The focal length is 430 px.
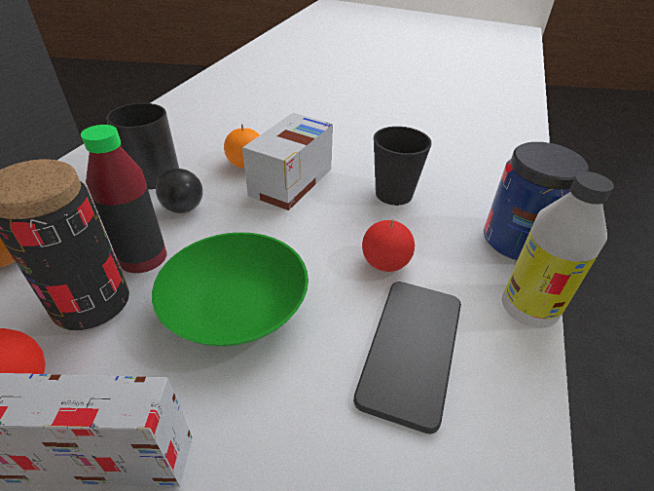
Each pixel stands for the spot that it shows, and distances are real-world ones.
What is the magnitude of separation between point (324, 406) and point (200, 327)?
14.4 cm

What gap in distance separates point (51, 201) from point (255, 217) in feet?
0.84

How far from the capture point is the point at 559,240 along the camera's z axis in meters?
0.37

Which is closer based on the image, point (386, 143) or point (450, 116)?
point (386, 143)

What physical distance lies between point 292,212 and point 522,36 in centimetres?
104.1

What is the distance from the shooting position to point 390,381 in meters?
0.39

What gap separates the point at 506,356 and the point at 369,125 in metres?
0.49

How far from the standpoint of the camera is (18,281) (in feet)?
1.56

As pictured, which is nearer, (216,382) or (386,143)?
(216,382)

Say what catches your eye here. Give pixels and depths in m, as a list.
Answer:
- bottle (123, 201): 0.427 m
- phone (410, 358): 0.402 m
- ball (179, 190): 0.532 m
- cup (399, 167): 0.545 m

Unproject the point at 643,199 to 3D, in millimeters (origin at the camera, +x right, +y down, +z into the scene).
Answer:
(1658, -242, 2202)

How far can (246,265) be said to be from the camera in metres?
0.49

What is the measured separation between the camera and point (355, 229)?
1.820 feet

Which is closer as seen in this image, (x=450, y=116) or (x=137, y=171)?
(x=137, y=171)

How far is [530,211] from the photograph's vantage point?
0.47 meters

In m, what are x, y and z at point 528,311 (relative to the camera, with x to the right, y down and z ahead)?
(0.206, 0.067, 0.433)

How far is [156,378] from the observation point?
0.29 metres

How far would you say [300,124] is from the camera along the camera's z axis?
1.982ft
